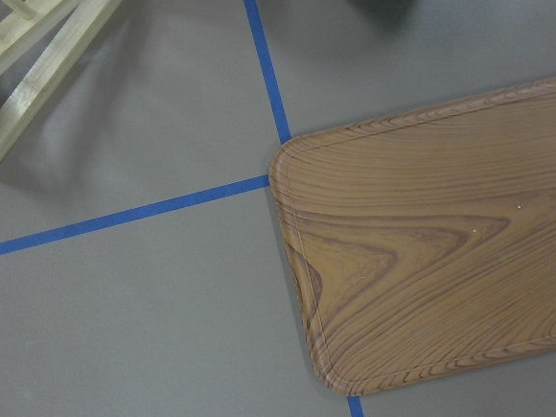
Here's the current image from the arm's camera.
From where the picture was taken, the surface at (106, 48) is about 39.1 cm away.
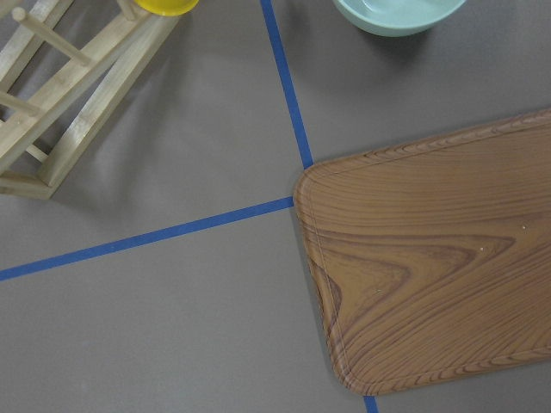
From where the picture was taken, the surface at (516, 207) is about 35.7 cm away.
